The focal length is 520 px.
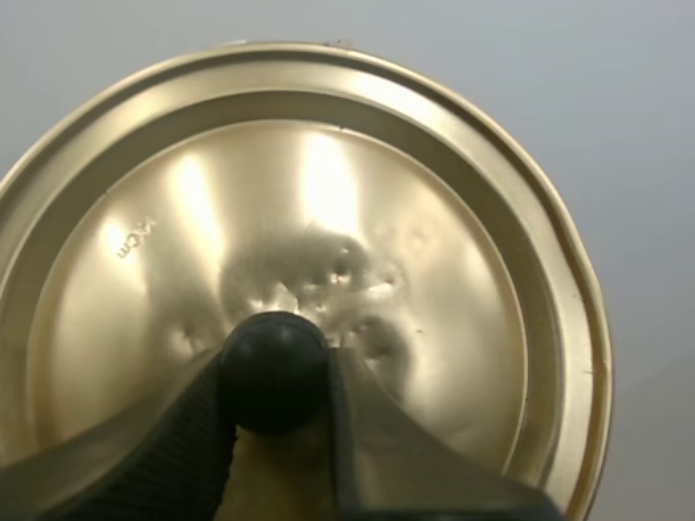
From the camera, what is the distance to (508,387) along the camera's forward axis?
0.150m

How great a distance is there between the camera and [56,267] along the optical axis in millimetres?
145

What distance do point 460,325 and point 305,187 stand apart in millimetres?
60

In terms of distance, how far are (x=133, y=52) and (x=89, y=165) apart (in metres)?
0.270

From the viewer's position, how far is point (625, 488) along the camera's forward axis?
0.499 m

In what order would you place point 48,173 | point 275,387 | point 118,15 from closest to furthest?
point 275,387, point 48,173, point 118,15

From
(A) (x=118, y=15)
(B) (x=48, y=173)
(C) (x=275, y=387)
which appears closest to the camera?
(C) (x=275, y=387)

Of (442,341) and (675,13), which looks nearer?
(442,341)

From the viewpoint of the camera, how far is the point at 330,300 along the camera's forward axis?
14.4 centimetres

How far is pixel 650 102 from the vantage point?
384 mm

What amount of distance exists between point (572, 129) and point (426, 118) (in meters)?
0.280

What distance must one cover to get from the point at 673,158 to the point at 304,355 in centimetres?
39.3

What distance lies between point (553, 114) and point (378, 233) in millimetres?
291

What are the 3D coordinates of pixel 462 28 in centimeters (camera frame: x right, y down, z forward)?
(8.6, -17.4, 38.1)

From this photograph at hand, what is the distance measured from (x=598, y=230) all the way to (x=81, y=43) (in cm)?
41.6

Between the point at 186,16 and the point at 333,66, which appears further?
the point at 186,16

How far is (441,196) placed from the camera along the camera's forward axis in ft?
0.505

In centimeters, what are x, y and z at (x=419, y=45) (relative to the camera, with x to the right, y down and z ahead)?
(5.3, -15.9, 37.5)

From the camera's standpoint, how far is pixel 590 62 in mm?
380

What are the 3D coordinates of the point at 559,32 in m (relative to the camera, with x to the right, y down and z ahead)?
(0.157, -0.170, 0.378)

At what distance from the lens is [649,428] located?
47.7 cm

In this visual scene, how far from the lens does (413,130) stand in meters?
0.151

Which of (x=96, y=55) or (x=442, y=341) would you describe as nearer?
(x=442, y=341)
